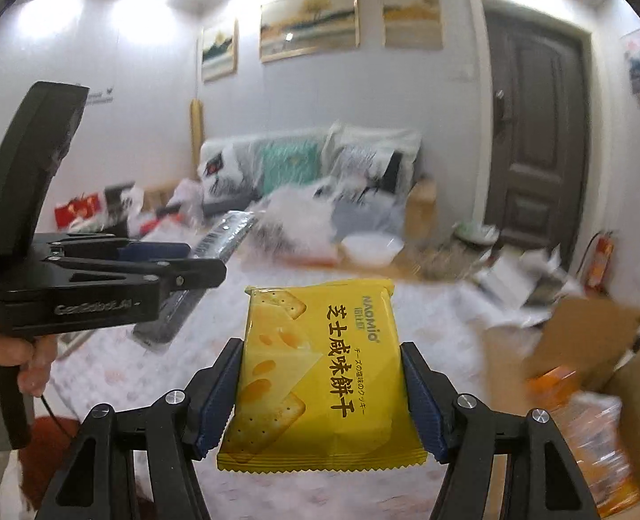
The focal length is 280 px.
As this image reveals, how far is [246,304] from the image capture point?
471 millimetres

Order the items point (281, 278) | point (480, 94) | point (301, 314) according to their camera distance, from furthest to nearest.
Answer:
point (480, 94) → point (281, 278) → point (301, 314)

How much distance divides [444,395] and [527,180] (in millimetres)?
2157

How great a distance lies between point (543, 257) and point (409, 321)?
259 millimetres

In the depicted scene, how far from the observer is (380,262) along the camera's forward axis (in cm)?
60.0

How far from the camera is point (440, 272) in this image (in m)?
0.533

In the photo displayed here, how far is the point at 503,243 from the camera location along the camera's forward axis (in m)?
1.763

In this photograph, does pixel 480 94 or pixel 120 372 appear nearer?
pixel 120 372

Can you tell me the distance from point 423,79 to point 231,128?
154.6 cm

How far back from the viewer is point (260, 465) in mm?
82

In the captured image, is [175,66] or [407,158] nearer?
[407,158]

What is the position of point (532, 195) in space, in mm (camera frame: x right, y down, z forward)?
(1565, -500, 1541)

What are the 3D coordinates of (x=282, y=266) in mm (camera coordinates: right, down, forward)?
(-82, 14, 604)

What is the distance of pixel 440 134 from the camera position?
1500 mm

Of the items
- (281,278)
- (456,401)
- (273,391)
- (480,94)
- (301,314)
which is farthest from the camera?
(480,94)

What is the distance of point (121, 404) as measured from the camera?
24.3 cm

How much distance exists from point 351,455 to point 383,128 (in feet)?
6.052

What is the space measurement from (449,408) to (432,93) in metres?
1.871

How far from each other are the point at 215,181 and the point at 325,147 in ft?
2.966

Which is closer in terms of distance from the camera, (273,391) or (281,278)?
(273,391)

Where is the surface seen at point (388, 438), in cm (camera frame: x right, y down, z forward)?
(2.7, 6.8, 8.6)

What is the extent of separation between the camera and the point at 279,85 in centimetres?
176.0

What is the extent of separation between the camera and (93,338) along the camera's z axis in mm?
350
